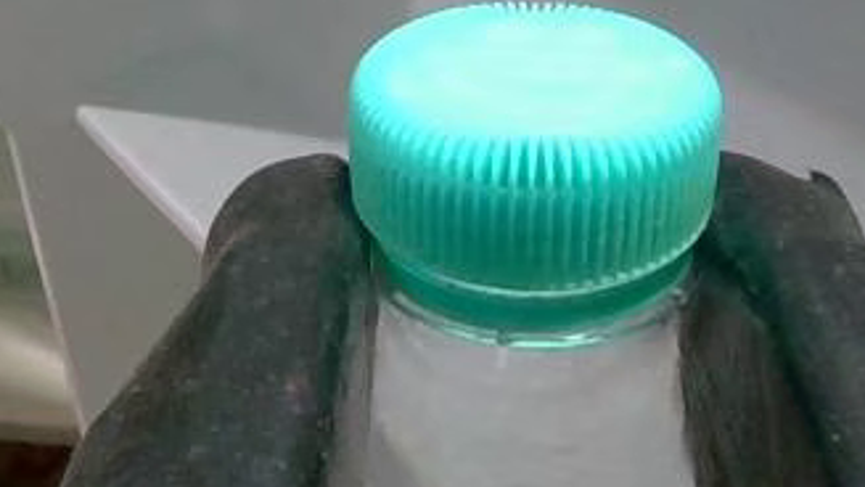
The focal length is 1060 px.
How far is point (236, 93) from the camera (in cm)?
34.0
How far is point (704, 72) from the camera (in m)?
0.083
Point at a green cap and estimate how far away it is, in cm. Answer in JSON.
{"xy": [530, 157], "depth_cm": 7.2}
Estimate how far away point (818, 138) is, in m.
0.205
